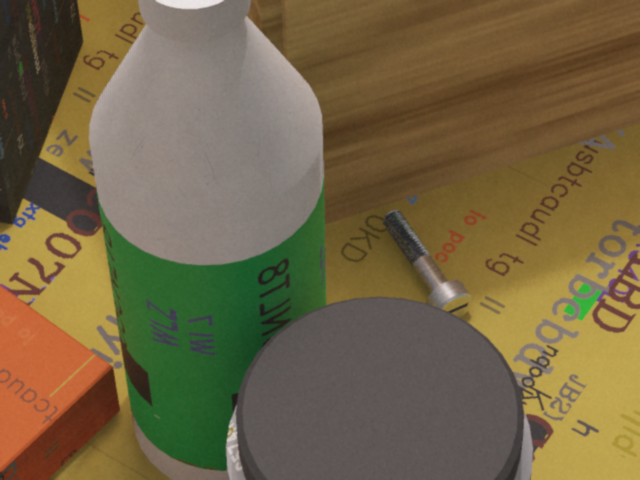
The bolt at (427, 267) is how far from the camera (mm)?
roughly 752 mm
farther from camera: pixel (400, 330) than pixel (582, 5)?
no
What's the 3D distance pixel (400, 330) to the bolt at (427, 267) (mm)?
roughly 138 mm
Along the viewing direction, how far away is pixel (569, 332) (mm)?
roughly 748 mm
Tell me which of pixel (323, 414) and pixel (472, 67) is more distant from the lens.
pixel (472, 67)
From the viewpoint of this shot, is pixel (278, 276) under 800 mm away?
yes
